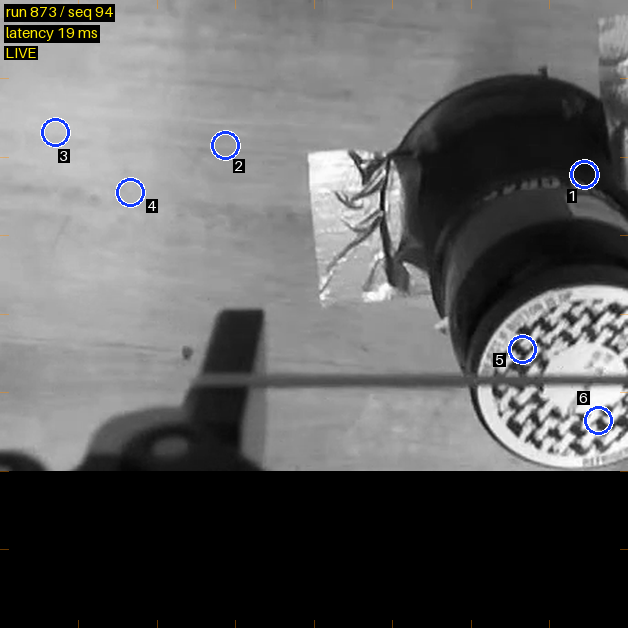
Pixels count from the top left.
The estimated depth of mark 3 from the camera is 41 centimeters.
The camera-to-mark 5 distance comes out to 29 centimeters.
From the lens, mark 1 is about 34 centimeters away.
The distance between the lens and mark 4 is 42 centimeters.
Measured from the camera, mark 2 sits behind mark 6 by 11 centimeters.
